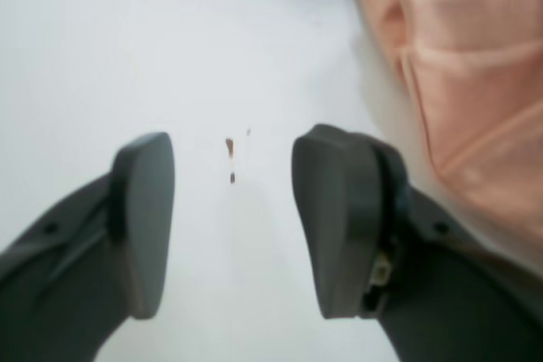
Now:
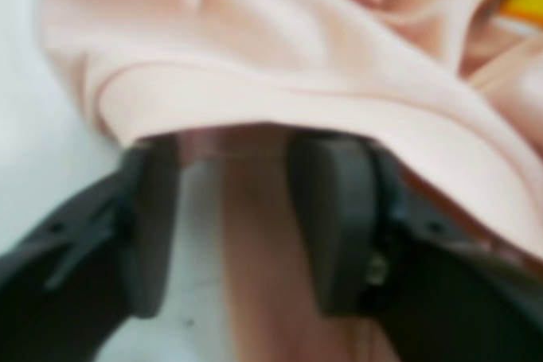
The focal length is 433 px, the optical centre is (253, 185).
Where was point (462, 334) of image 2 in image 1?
on the gripper
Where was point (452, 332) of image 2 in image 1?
on the gripper
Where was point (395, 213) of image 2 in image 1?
on the gripper
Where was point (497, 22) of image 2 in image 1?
out of view
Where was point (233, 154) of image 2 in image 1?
out of view
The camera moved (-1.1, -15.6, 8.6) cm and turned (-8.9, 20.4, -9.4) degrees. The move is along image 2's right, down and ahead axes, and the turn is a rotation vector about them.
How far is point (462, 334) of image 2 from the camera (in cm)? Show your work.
In image 1: it moves with the camera, so can't triangulate
Depth ≈ 7.1 cm
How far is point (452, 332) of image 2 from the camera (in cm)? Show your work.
In image 1: it moves with the camera, so can't triangulate
Depth ≈ 7.3 cm
